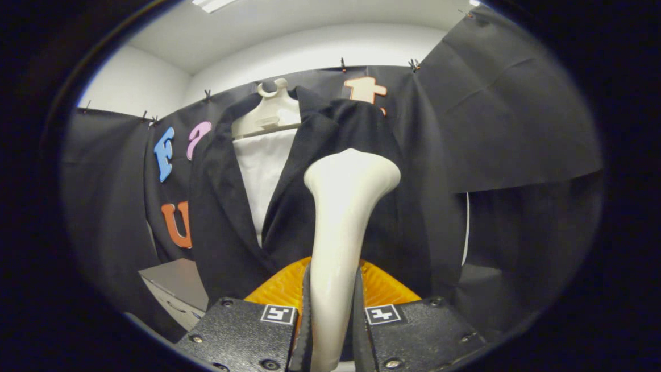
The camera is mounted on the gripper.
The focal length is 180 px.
If you measured from the camera, would the white shirt near (262,170) or the garment steamer near (344,216) be closer?
the garment steamer
I want to know how far the dark jacket near (368,133) is from the white shirt near (262,170). Measure in inches.
6.7 inches
Does the dark jacket near (368,133) sit beyond the 4 inches mark from the camera? Write 1 for yes and 0 for no.
1
I'm wondering how far the garment steamer near (344,216) is from pixel (203,275). Measure in inches.
12.6 inches
Which of pixel (404,56) and pixel (300,97) is at the greater distance from the camera?
pixel (404,56)
Next: pixel (206,185) or pixel (186,136), which is closer to the camera?
pixel (206,185)
Distance of pixel (300,97) relative to pixel (404,56) in inches?
36.9 inches
distance camera pixel (198,168)
Measure in inches.
10.9 inches
